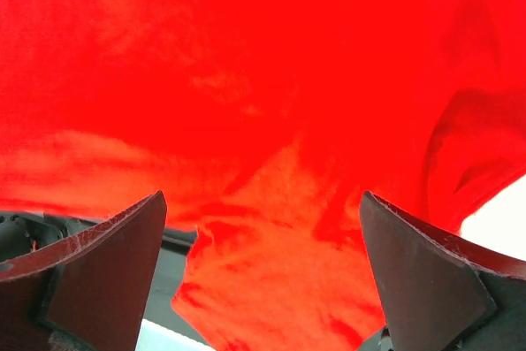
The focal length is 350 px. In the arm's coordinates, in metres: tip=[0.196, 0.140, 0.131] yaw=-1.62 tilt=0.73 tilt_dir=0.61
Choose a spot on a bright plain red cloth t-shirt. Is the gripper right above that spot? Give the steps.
Bright plain red cloth t-shirt: at (264, 81)
Where the gripper would land: (340, 138)
Gap right in the picture ≈ -0.061 m
Gap up in the picture ≈ 0.037 m
Picture right, in the arm's axes = (cos(yaw), sin(yaw)) = (cos(-1.62), sin(-1.62)) = (-0.049, -0.999)
Picture up, in the arm's axes = (-sin(yaw), cos(yaw)) = (0.999, -0.049)
Move = gap right × picture right + gap up × picture up = -0.061 × (-0.049, -0.999) + 0.037 × (0.999, -0.049) = (0.040, 0.059) m
Goal = tip + move = (0.196, 0.140) + (0.040, 0.059) = (0.236, 0.199) m
Length of the move = √(0.040² + 0.059²) = 0.071 m
Lined up (within 0.02 m)? 0.071 ≥ 0.02, so no
